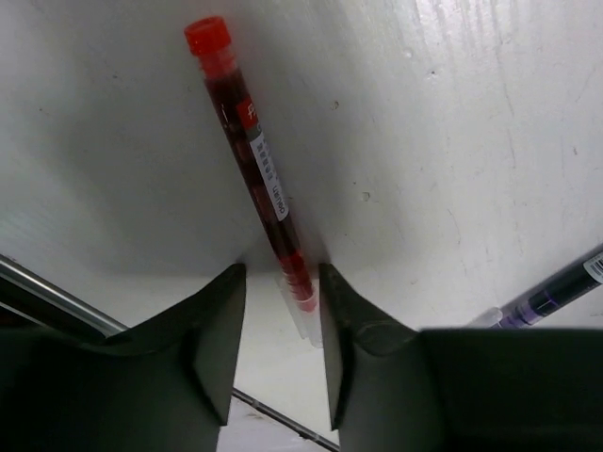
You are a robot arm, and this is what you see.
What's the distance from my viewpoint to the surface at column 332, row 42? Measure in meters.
It's roughly 0.087 m from the lens.

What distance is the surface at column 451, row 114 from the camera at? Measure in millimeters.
The camera is 100 mm from the surface at column 451, row 114.

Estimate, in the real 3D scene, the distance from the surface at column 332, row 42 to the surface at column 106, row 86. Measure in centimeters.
I'd say 5.8 cm.

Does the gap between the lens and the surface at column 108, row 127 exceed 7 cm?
yes

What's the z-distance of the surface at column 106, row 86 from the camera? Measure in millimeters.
94 mm, roughly.

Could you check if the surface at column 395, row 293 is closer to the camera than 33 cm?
yes

